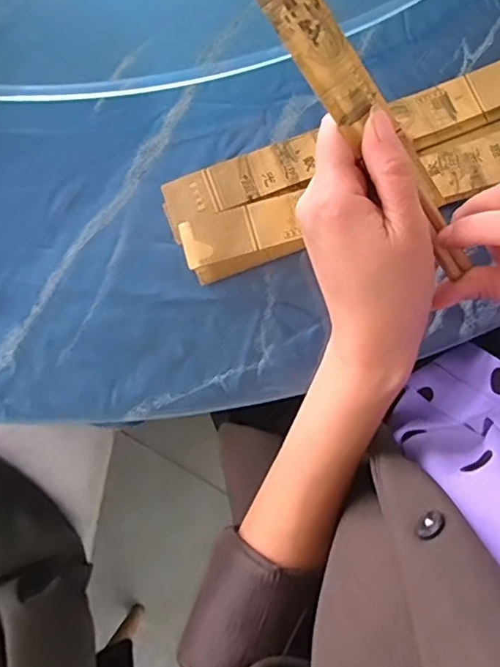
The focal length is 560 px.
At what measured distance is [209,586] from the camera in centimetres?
34.0

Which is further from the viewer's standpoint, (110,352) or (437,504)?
(110,352)

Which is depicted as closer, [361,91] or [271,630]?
[361,91]

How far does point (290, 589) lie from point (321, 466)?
0.212 ft

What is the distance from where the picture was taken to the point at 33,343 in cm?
37.9

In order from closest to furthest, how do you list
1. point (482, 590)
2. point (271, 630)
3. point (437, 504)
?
point (482, 590) → point (437, 504) → point (271, 630)

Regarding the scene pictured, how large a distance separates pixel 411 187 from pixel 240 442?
0.404 meters

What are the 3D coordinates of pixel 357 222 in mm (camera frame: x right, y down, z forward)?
(49, -51, 244)

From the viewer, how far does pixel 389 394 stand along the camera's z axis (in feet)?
0.922

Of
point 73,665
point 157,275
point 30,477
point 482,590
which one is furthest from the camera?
point 30,477

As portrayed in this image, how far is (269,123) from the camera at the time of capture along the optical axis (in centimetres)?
36.4

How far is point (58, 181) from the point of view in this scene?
380 millimetres

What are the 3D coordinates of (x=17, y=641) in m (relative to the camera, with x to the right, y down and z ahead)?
(-0.195, 0.256, 0.578)

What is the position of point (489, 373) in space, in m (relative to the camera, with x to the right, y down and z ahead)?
(0.154, 0.024, 0.353)

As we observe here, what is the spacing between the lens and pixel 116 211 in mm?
375

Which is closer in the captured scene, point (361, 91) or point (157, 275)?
point (361, 91)

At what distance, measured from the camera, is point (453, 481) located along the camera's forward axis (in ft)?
0.839

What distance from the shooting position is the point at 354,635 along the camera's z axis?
236 millimetres

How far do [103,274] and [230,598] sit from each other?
0.201 meters

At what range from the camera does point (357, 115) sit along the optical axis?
24.6 centimetres

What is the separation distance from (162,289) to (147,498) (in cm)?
76.5

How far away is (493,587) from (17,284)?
31.8 cm

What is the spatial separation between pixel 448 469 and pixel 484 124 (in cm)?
22.7
